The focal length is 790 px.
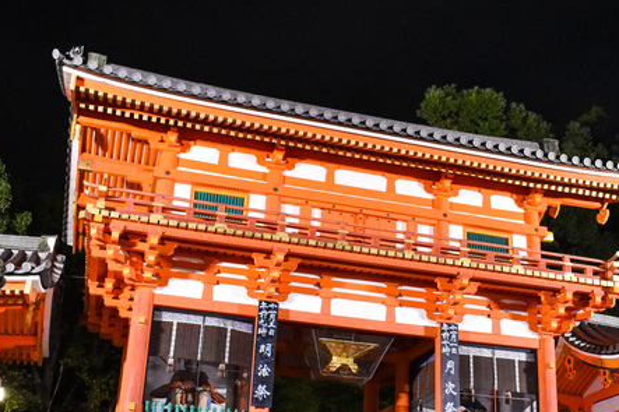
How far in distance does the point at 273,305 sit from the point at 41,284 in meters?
4.41

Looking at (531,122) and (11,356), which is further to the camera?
(531,122)

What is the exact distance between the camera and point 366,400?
19327 millimetres

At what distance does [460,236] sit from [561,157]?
2.81 metres

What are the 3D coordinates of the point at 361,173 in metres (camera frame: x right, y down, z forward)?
(1.15, -0.71, 17.59)

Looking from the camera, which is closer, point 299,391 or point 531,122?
point 299,391

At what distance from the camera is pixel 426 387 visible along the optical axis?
16106 mm

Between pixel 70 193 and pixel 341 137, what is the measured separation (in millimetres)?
7296

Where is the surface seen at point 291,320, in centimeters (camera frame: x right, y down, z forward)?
(-36, 226, 1548)

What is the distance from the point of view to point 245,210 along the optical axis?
15.3 m

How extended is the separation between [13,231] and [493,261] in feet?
60.0

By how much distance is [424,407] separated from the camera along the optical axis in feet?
52.6

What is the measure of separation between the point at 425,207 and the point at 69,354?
14.0 m

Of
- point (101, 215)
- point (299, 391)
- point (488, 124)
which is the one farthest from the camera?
point (488, 124)

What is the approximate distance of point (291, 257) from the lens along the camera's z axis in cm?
1520

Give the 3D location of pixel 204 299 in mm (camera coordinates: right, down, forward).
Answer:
(-2013, 1803, 15160)

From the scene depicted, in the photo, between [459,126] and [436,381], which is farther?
[459,126]

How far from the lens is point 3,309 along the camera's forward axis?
16.0m

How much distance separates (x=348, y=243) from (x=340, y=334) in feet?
6.77

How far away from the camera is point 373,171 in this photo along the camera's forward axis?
17.6m

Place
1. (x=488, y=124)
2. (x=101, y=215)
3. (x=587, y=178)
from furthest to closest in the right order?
(x=488, y=124), (x=587, y=178), (x=101, y=215)

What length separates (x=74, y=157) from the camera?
17.1 meters

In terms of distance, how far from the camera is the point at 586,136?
35.3 metres
